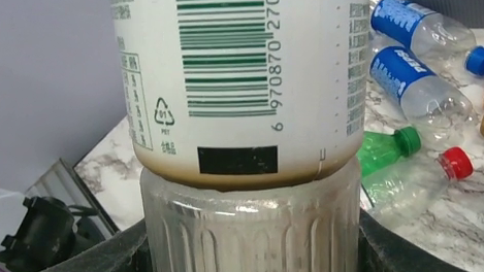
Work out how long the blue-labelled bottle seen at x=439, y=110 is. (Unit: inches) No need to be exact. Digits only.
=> 6
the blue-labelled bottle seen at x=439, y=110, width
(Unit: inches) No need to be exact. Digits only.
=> 2
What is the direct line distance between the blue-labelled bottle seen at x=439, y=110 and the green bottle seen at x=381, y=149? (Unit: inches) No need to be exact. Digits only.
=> 3
